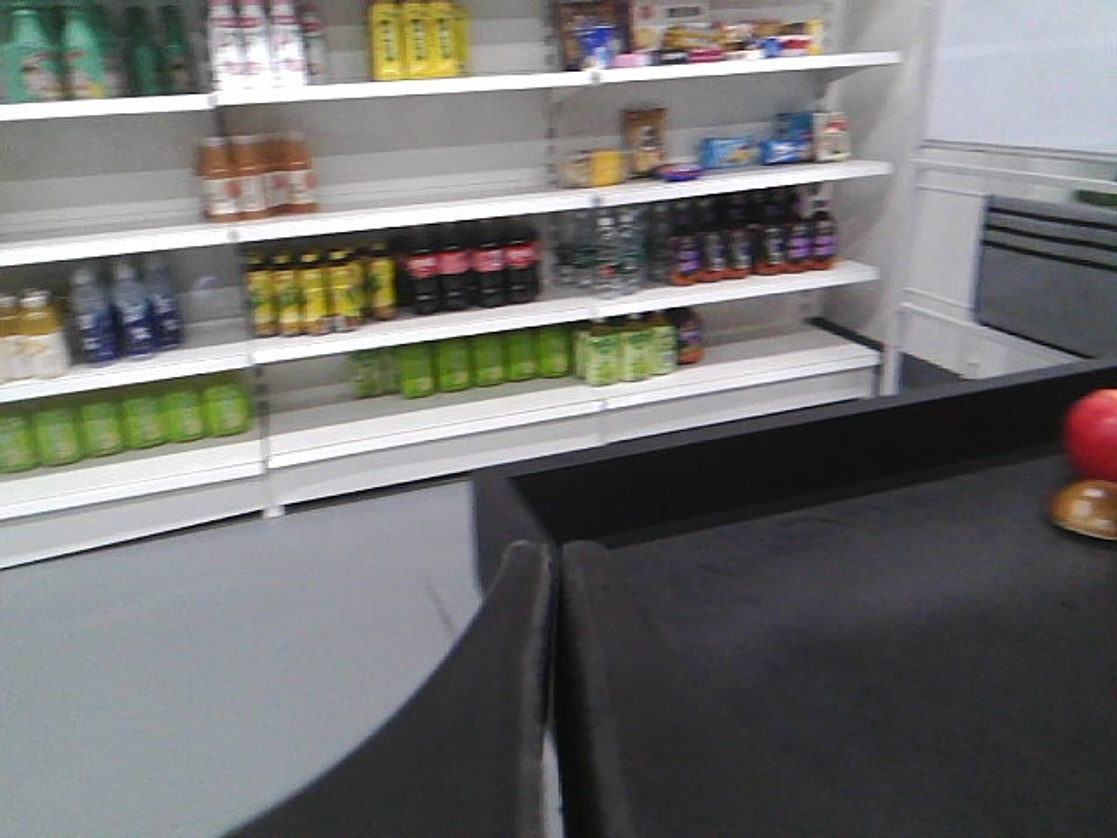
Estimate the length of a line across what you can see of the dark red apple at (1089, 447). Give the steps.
True size ≈ 7.2 cm
Opposite edges: (1089, 393), (1089, 477)
Size in the image = 477 − 393 = 84 px
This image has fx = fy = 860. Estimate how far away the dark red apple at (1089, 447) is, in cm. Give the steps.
Distance from the camera = focal length × true size / size in the image = 860 × 7.2 / 84 = 73.7 cm
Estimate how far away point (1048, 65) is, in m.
1.741
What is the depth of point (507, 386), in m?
2.511
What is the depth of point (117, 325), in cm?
206.6
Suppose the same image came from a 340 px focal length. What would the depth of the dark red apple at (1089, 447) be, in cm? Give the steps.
Distance from the camera = focal length × true size / size in the image = 340 × 7.2 / 84 = 29.1 cm
